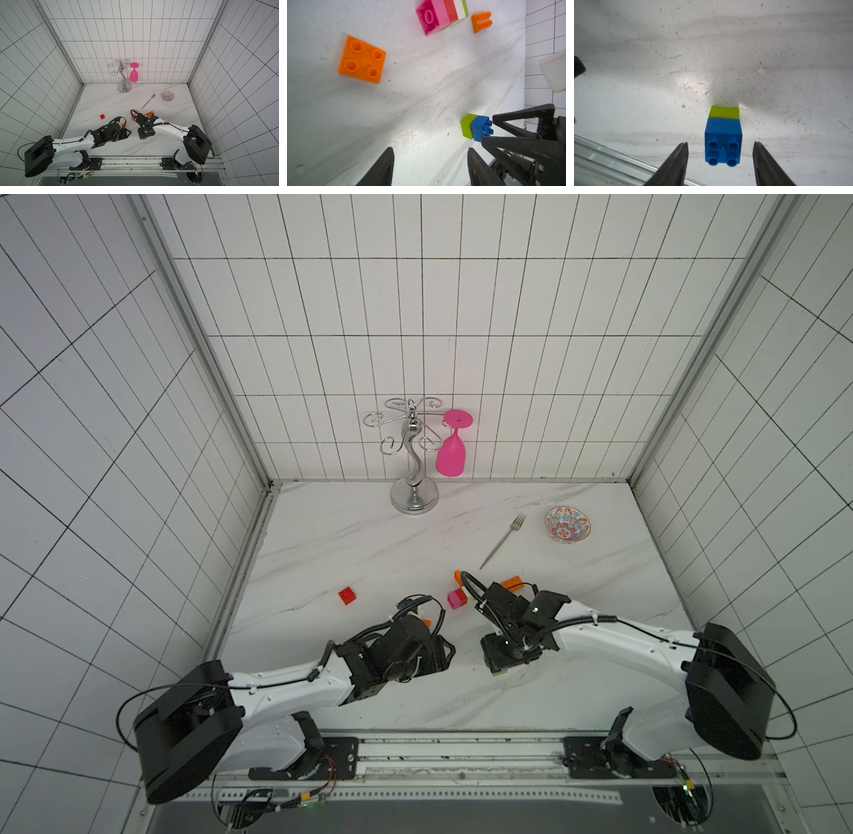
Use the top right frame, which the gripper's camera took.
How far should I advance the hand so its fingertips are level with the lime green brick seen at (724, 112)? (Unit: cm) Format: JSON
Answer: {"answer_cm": 3.4}
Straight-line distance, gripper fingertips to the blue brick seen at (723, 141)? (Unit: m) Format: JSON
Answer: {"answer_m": 0.006}
